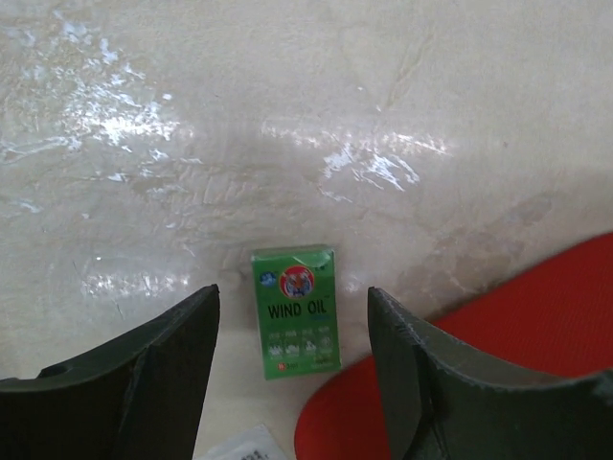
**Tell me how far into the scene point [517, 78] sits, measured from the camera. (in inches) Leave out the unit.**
6.8

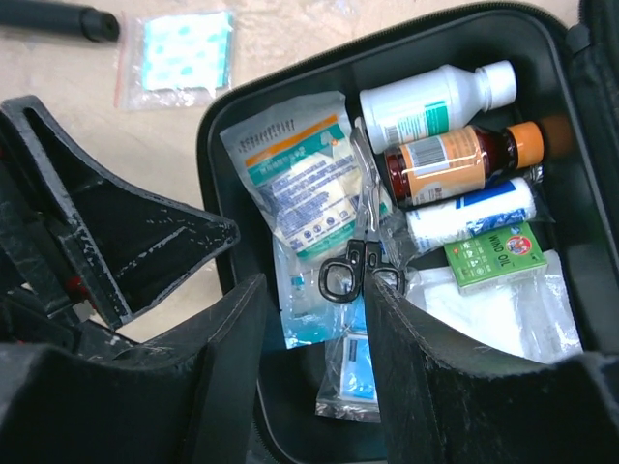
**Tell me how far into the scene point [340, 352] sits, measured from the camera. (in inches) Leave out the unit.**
11.3

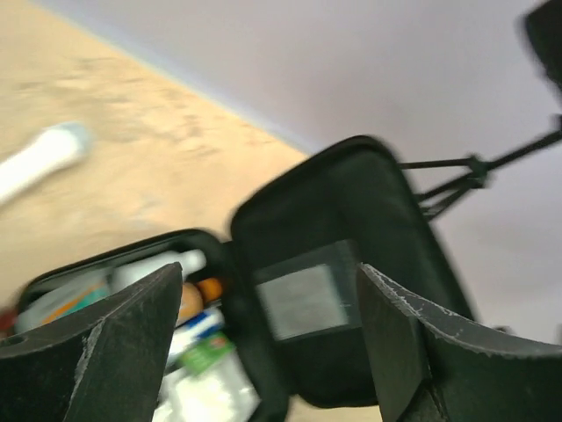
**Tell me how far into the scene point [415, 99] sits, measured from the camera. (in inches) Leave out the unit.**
27.5

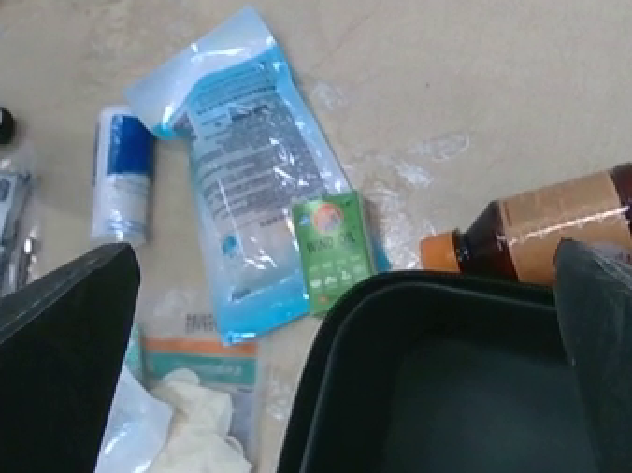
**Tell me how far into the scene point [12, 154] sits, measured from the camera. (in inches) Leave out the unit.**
19.4

